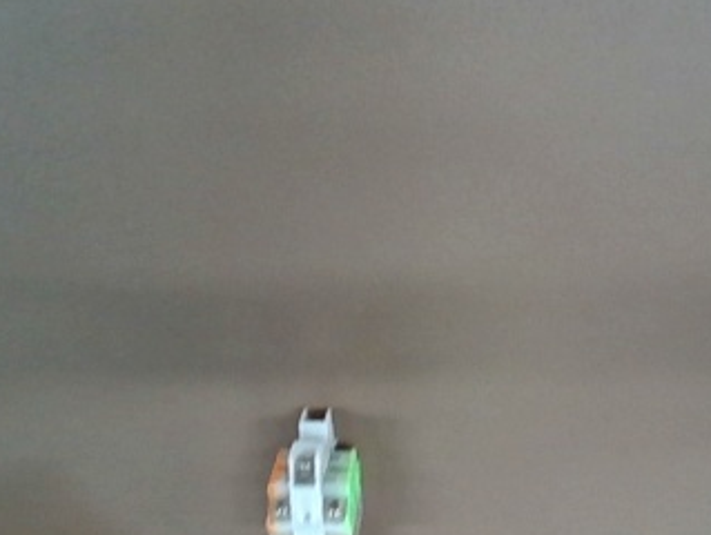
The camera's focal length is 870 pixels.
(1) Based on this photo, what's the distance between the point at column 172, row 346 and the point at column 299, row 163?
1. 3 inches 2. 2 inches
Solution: 1. 3 inches
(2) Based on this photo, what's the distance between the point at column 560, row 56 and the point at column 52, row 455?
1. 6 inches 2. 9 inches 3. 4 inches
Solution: 2. 9 inches
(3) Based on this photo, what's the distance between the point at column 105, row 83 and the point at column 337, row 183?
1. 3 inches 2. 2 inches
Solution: 1. 3 inches
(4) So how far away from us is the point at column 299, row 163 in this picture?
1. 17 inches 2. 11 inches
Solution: 2. 11 inches
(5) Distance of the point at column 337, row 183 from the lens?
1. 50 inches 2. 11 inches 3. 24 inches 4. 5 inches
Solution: 2. 11 inches
